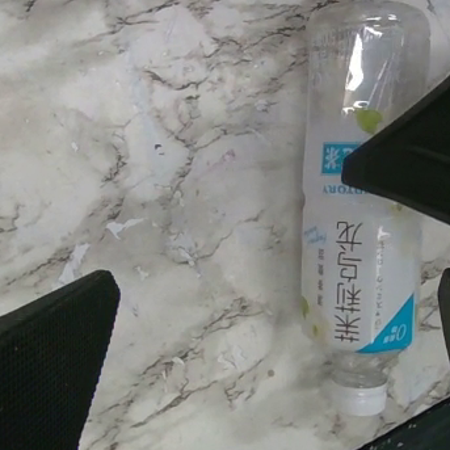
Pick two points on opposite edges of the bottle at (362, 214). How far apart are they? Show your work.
Real size ≈ 21.2 cm
Edges: (356, 415), (369, 3)
Apparent size = sqrt((369 - 356)^2 + (415 - 3)^2) = 412 px
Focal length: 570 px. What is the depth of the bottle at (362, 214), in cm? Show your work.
Depth = focal length * real size / apparent size = 570 * 21.2 / 412 = 29.3 cm
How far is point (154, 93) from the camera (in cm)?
28.7
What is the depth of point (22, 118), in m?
0.262
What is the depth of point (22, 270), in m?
0.265
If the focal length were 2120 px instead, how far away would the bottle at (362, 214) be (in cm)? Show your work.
Depth = focal length * real size / apparent size = 2120 * 21.2 / 412 = 109.1 cm
